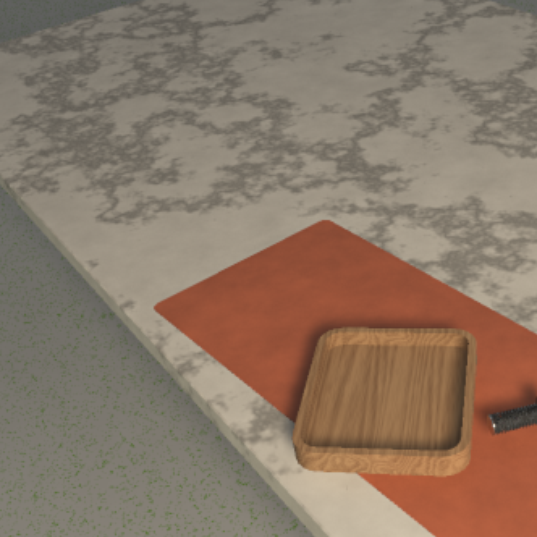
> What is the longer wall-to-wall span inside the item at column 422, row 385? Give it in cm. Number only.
16.7
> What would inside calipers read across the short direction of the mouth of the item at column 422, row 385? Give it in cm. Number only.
14.5
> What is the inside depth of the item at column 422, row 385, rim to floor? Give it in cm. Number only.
1.6
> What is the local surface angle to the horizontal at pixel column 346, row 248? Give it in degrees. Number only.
0
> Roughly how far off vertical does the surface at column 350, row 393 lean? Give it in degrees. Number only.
90
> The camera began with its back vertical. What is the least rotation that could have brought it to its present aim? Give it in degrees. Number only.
33
